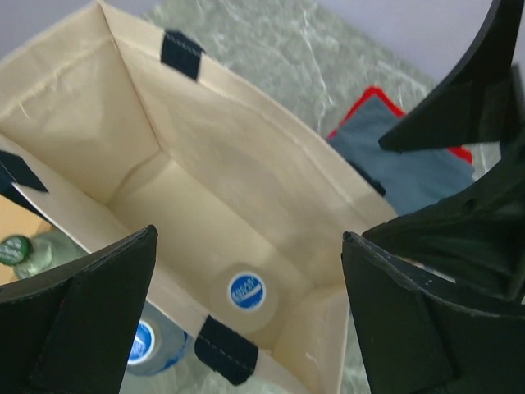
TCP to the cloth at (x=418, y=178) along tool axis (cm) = 24.6
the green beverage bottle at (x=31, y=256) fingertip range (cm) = 23.8
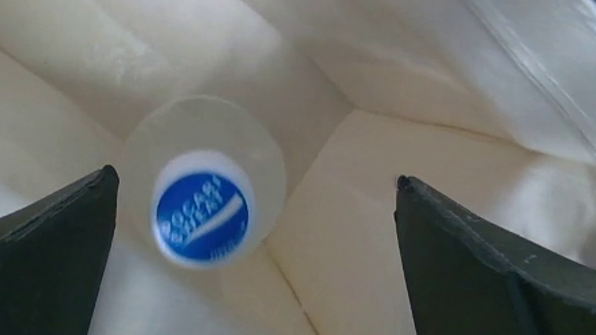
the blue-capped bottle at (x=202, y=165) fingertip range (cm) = 1.7
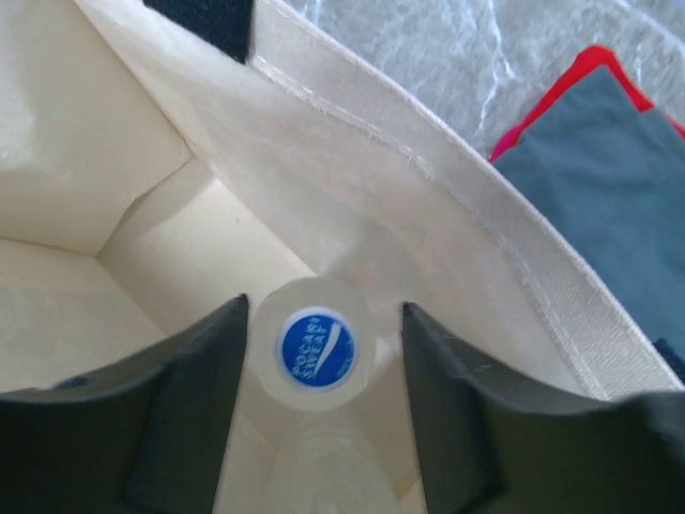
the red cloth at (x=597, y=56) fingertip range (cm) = 35.3
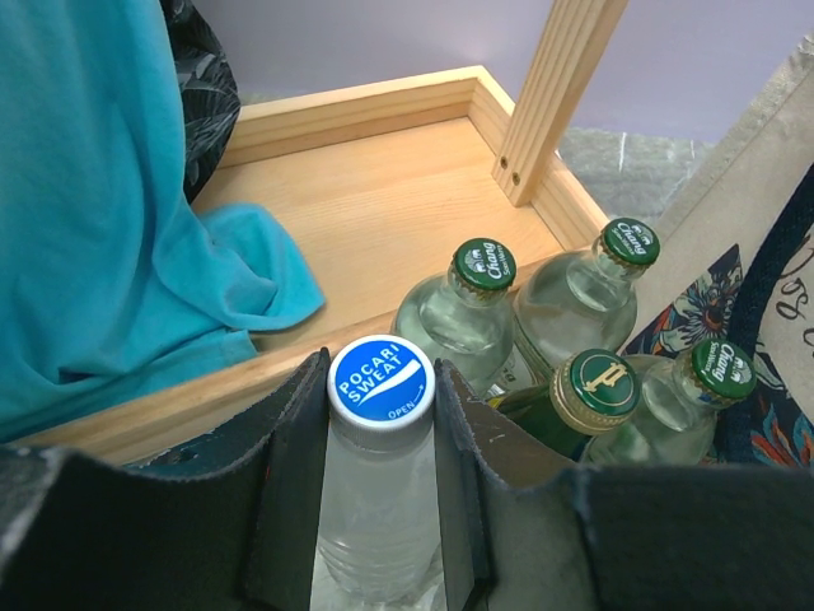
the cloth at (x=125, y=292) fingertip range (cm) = 22.6
